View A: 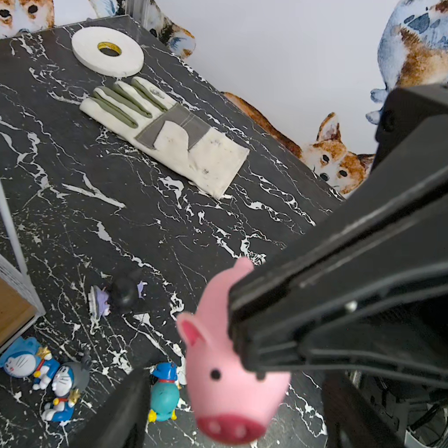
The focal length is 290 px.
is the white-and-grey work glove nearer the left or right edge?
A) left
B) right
A) left

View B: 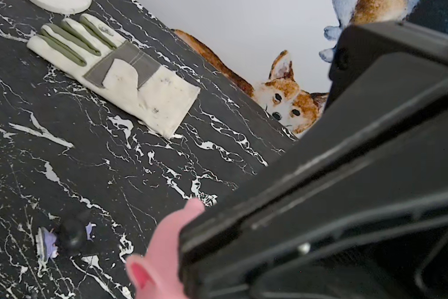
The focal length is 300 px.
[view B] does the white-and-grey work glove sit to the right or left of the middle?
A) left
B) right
A) left

